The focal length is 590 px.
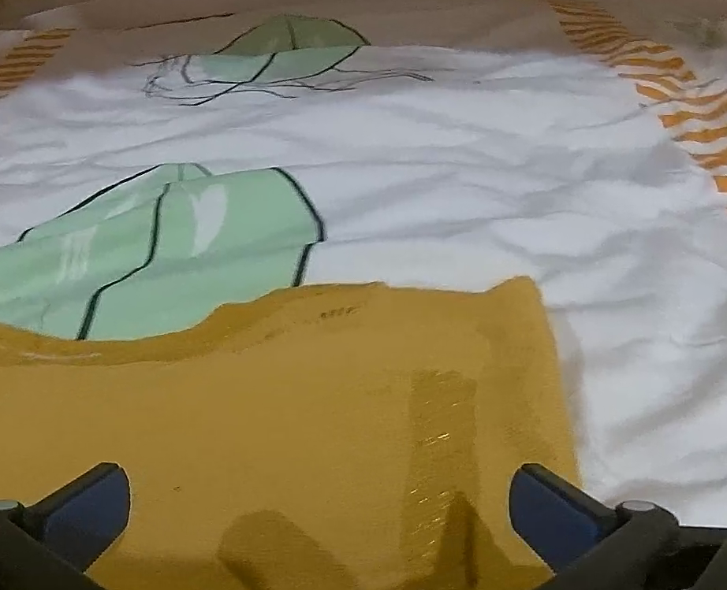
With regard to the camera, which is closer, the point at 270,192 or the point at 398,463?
the point at 398,463

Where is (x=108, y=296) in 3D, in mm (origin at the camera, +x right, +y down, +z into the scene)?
(-122, 0, 264)

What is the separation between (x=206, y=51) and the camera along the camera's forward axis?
682mm

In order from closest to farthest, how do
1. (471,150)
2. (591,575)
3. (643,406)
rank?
(591,575)
(643,406)
(471,150)

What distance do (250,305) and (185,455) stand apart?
0.271ft

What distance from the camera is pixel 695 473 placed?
16.6 cm

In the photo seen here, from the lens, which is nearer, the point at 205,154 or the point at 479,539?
the point at 479,539

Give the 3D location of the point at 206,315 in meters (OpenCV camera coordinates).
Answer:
(-0.067, 0.008, 0.248)

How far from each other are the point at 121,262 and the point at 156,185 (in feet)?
0.246

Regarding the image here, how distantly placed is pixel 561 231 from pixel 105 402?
0.735ft

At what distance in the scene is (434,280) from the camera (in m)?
0.253

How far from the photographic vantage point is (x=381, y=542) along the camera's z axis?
5.75 inches

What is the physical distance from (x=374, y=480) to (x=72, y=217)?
0.889 ft

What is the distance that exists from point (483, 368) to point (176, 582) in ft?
0.386

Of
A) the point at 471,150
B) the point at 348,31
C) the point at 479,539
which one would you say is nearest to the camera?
the point at 479,539

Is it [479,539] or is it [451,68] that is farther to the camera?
[451,68]

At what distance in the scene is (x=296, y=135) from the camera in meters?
0.397

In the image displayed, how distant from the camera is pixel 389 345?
0.210m

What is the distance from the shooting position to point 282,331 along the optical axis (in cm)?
22.9

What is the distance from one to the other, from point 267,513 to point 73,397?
10.1 centimetres

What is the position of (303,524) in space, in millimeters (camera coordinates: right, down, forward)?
(-16, 63, 153)

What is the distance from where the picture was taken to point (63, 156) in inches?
17.95

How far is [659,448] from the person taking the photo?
0.580ft
